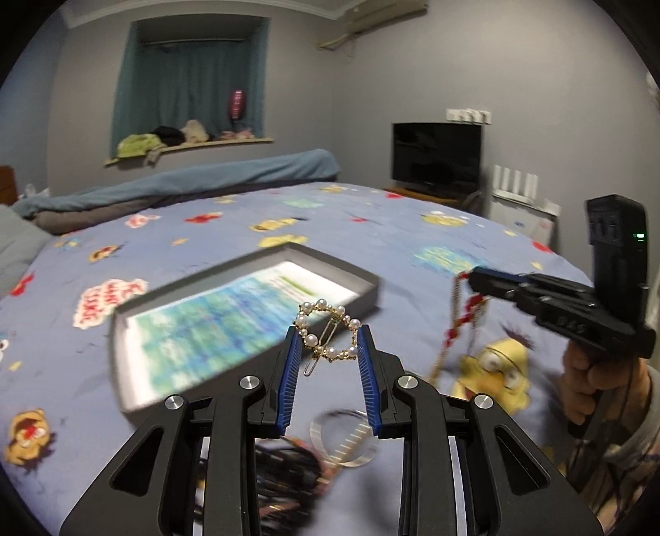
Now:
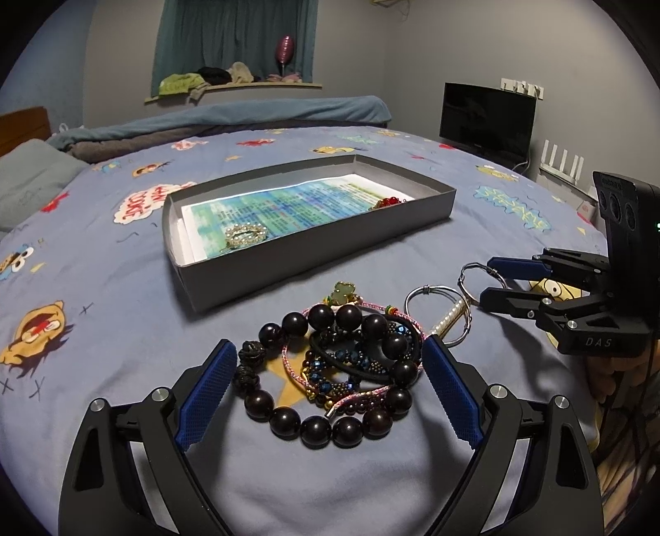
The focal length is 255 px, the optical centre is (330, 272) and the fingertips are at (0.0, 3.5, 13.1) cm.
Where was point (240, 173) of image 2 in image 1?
[179, 279]
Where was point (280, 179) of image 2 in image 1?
[215, 280]
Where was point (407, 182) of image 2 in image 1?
[336, 270]
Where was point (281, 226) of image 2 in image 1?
[210, 343]
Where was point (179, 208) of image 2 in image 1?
[125, 320]
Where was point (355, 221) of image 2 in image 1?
[274, 346]
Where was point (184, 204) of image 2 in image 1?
[129, 315]
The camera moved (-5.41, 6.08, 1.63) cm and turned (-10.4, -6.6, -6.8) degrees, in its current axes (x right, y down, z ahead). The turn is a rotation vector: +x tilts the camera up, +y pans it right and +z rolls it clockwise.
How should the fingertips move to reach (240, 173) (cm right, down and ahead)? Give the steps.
In image 1: (179, 279)
Lens distortion: too large to triangulate
Depth by eye ≈ 29.2 cm
Right of the camera ≈ -11.4 cm
Down from the camera ≈ -12.6 cm
From the fingertips = (right, down, depth) - fingertips = (-11.4, -12.6, 29.2) - (0.0, 3.5, 13.1) = (-11.4, -16.1, 16.1) cm
Between the fingers? no
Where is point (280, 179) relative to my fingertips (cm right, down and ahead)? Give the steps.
In image 1: (215, 280)
Lens distortion: too large to triangulate
Depth by eye ≈ 32.7 cm
Right of the camera ≈ -6.8 cm
Down from the camera ≈ -12.8 cm
From the fingertips = (right, down, depth) - fingertips = (-6.8, -12.8, 32.7) - (0.0, 3.5, 13.1) = (-6.8, -16.3, 19.6) cm
Between the fingers? no
